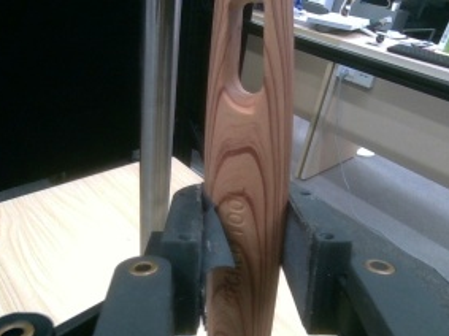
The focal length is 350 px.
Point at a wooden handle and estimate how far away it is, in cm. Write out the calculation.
Pixel: (249, 118)
Edge pixels: (205, 185), (287, 190)
Apparent size = √((287 − 205)² + (190 − 185)²) = 82 px
True size ≈ 2.2 cm
Depth = focal length × true size ÷ apparent size = 350 × 2.2 ÷ 82 = 9.4 cm
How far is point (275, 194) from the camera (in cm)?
9.1
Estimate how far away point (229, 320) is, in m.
0.109
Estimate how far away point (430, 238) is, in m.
1.207
